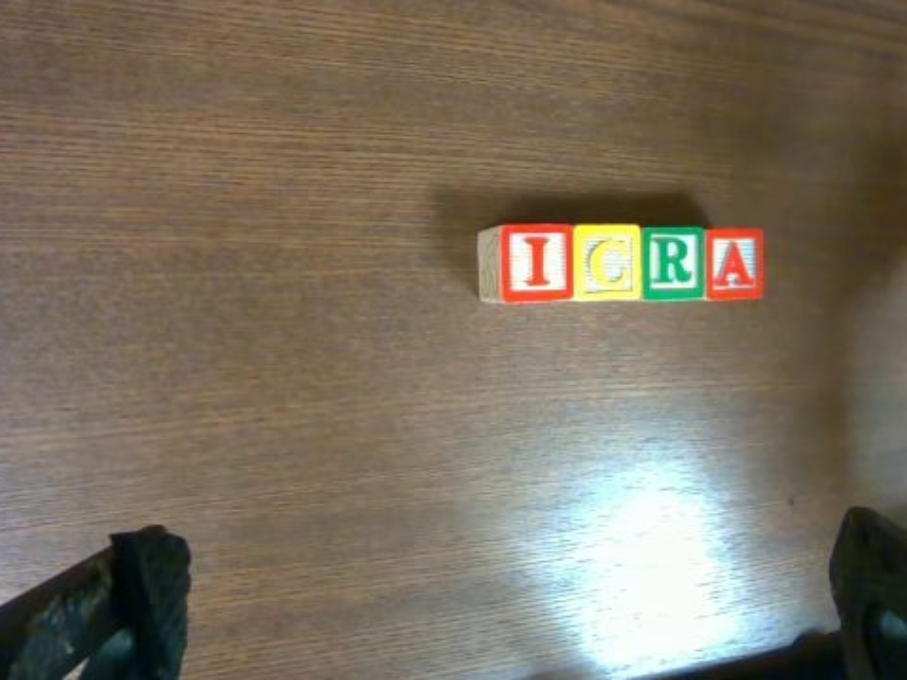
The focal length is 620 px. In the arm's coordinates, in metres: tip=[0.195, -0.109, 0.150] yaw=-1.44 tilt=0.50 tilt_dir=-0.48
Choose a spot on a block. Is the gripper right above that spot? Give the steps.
Block: at (606, 243)
Where the gripper would land: (369, 402)
Offset right in the image ≈ 0.090 m
Offset up in the image ≈ 0.065 m
Image right, in the arm's axes = (cos(yaw), sin(yaw)) = (cos(-1.44), sin(-1.44)) = (0.130, -0.991)
Image up, in the arm's axes = (-sin(yaw), cos(yaw)) = (0.991, 0.130)
Move = offset right × image right + offset up × image up = 0.090 × (0.130, -0.991) + 0.065 × (0.991, 0.130) = (0.076, -0.081) m
New position = tip + move = (0.195, -0.109) + (0.076, -0.081) = (0.271, -0.190) m
Distance to move = √(0.076² + (-0.081)²) = 0.111 m
Lined up (within 0.02 m)? 0.111 ≥ 0.02, so no
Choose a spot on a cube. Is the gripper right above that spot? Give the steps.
Cube: at (673, 245)
Where the gripper would land: (369, 402)
Offset right in the image ≈ 0.121 m
Offset up in the image ≈ 0.066 m
Image right, in the arm's axes = (cos(yaw), sin(yaw)) = (cos(-1.44), sin(-1.44)) = (0.130, -0.991)
Image up, in the arm's axes = (-sin(yaw), cos(yaw)) = (0.991, 0.130)
Move = offset right × image right + offset up × image up = 0.121 × (0.130, -0.991) + 0.066 × (0.991, 0.130) = (0.081, -0.111) m
New position = tip + move = (0.195, -0.109) + (0.081, -0.111) = (0.276, -0.220) m
Distance to move = √(0.081² + (-0.111)²) = 0.137 m
Lined up (within 0.02 m)? 0.137 ≥ 0.02, so no
